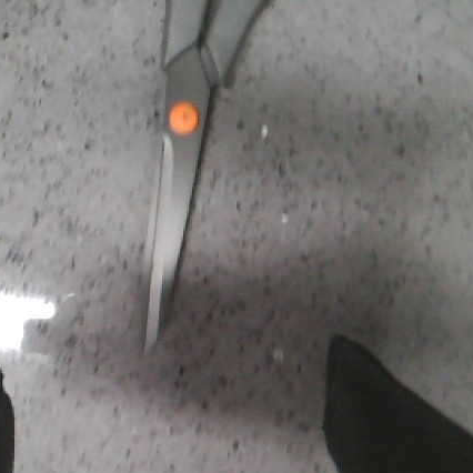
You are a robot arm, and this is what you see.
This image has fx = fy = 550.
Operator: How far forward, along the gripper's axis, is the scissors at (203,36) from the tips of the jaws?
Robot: About 10.8 centimetres
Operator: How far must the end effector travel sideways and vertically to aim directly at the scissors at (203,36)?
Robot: Right: 1.1 centimetres, then up: 7.5 centimetres
